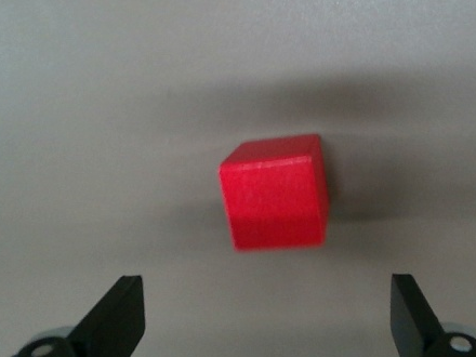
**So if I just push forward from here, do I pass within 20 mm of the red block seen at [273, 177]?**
no

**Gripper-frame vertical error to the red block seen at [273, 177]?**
up 33 mm

